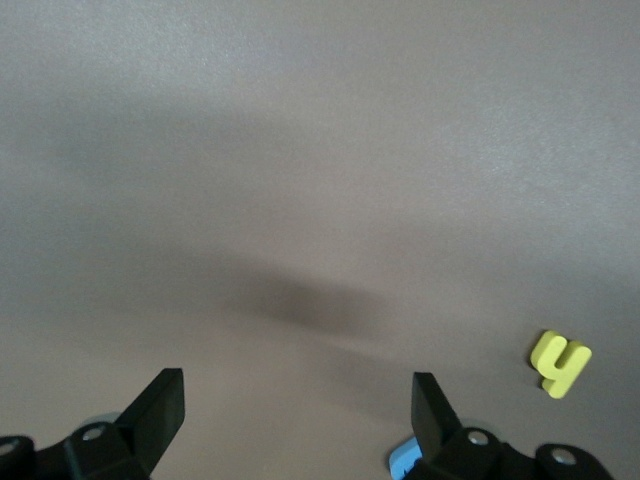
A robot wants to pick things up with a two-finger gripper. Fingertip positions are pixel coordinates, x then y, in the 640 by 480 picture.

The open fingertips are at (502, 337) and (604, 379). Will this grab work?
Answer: Yes

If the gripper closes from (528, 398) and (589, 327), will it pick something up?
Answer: Yes

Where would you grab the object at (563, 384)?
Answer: [[513, 346], [588, 377]]

